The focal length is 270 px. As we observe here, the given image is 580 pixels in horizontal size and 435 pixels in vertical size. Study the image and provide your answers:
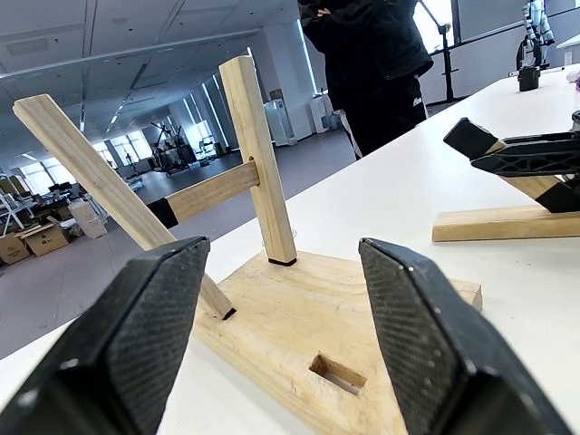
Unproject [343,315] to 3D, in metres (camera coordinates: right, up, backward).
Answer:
(0.041, -0.063, -0.207)

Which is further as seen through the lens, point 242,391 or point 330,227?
point 330,227

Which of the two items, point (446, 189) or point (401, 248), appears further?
point (446, 189)

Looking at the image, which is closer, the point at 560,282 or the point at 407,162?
the point at 560,282

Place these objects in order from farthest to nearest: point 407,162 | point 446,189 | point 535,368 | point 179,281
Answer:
point 407,162, point 446,189, point 535,368, point 179,281

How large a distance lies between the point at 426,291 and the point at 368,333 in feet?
0.46

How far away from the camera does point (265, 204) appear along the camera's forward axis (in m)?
0.29

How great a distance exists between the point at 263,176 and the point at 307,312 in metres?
0.14

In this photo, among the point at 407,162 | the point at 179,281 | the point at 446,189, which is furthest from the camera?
the point at 407,162

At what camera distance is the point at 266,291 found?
0.27 m

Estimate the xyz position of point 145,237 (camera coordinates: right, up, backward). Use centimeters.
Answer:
(-10.7, -0.5, -20.4)

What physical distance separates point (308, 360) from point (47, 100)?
234 millimetres

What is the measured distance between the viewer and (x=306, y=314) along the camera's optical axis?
221 millimetres

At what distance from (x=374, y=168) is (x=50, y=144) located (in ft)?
1.83

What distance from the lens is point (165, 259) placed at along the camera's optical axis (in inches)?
2.84

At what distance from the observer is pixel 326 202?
20.04 inches

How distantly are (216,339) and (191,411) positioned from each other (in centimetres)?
5.2

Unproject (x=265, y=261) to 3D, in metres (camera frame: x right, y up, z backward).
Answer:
(-0.028, -0.035, -0.326)

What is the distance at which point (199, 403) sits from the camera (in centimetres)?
20.9

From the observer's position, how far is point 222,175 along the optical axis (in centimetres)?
26.0

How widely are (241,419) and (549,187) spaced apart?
313 millimetres

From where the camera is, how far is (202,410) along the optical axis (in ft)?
0.67

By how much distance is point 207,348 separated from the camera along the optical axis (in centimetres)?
26.0
